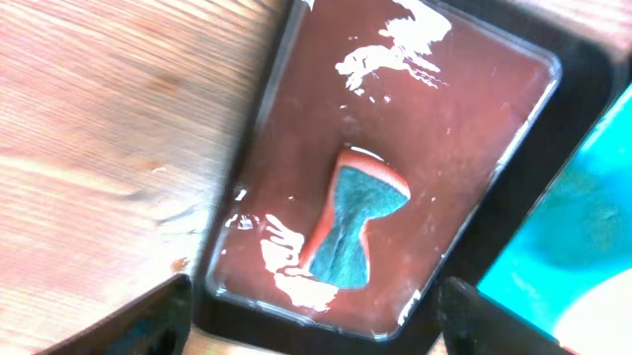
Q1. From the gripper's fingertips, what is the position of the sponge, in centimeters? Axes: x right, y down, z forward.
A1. 3.4, -2.5, 10.7

